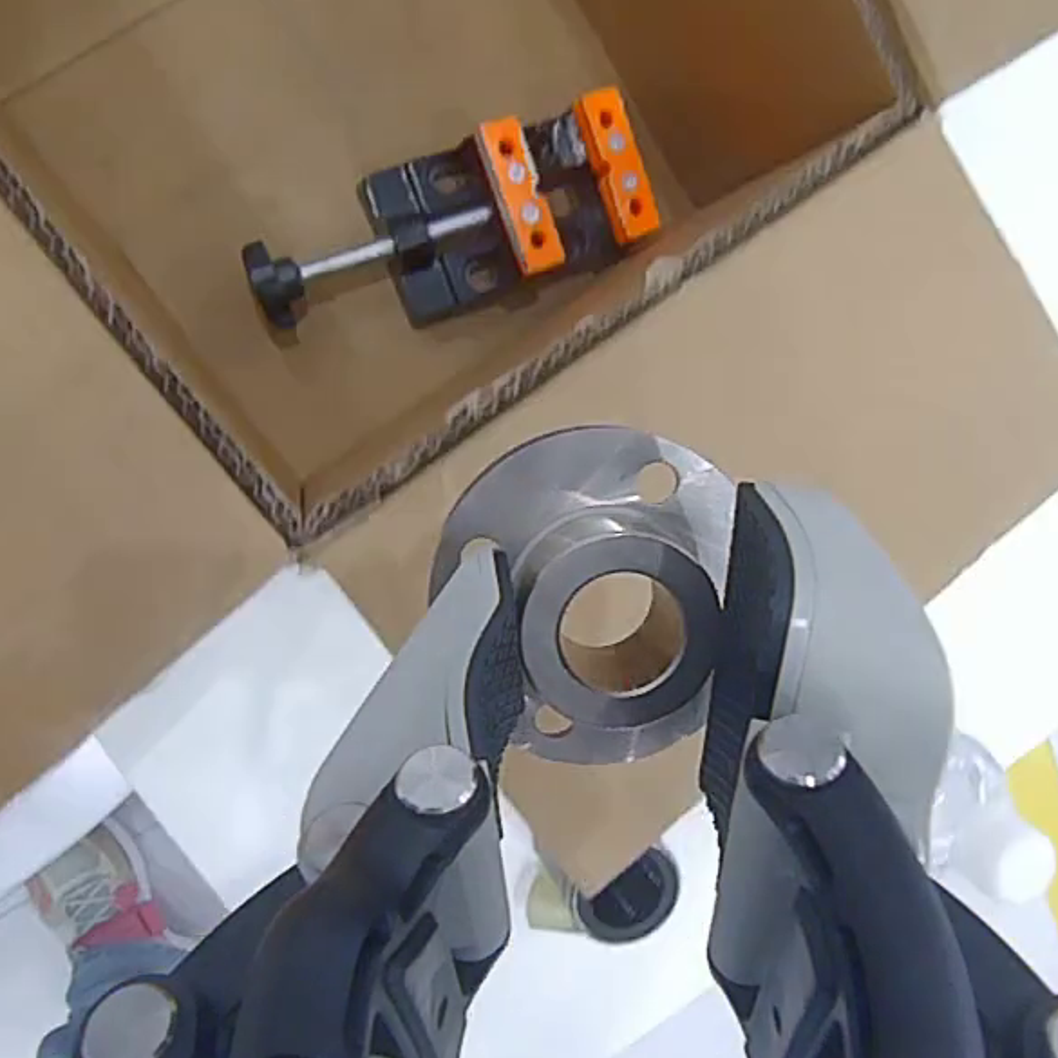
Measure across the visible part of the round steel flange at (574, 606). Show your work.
Real size ≈ 4.6 cm
Endpoints: (557, 760), (595, 428)
Size in the image = sqrt((595 - 557)^2 + (760 - 428)^2) = 334 px
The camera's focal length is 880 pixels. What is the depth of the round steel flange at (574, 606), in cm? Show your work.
Depth = focal length * real size / size in the image = 880 * 4.6 / 334 = 12.1 cm
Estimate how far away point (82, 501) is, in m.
0.192
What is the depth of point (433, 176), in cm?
35.6
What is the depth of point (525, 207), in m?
0.347
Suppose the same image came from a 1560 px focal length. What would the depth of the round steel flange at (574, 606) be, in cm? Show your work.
Depth = focal length * real size / size in the image = 1560 * 4.6 / 334 = 21.5 cm
